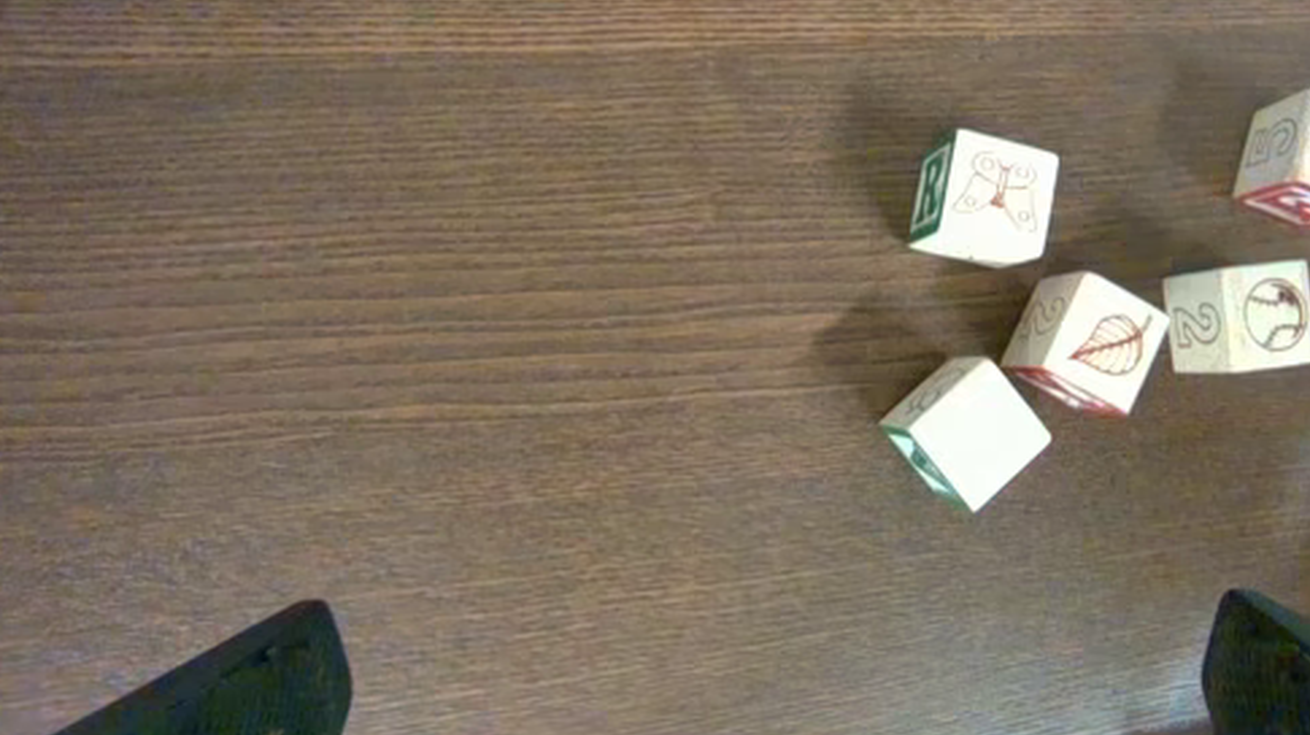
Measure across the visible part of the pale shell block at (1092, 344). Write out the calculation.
Actual span: about 3.9 cm
Edges: (1024, 312), (1148, 371)
Span in pixels = sqrt((1148 - 1024)^2 + (371 - 312)^2) = 137 px
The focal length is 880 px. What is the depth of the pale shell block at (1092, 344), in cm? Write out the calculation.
Depth = focal length * actual span / span in pixels = 880 * 3.9 / 137 = 25.1 cm
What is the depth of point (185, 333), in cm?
23.4
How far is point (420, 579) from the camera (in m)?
0.240
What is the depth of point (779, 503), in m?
0.258
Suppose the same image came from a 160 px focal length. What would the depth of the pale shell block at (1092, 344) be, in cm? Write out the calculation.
Depth = focal length * actual span / span in pixels = 160 * 3.9 / 137 = 4.6 cm
